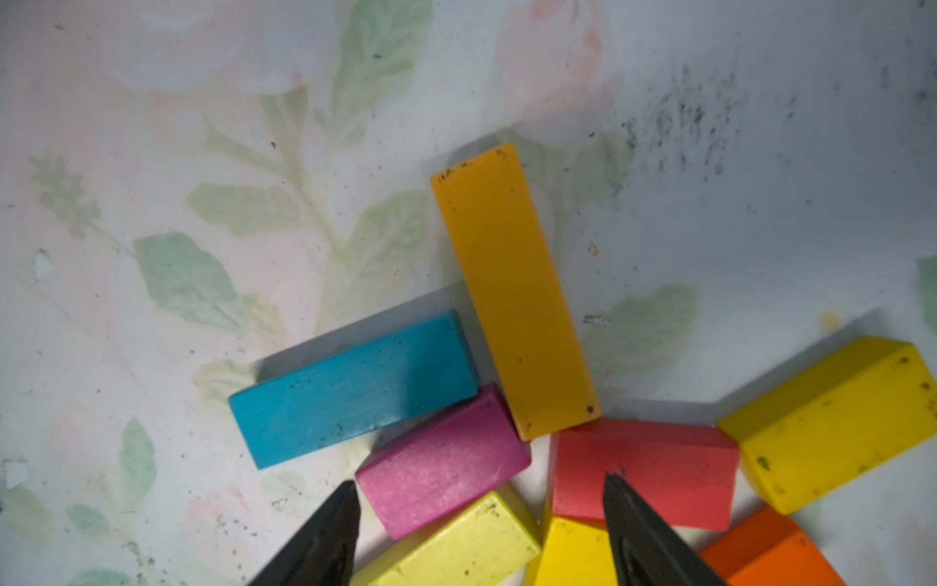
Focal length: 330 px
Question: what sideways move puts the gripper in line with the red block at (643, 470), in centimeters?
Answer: 6.0cm right

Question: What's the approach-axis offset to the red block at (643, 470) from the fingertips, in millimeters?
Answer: 16mm

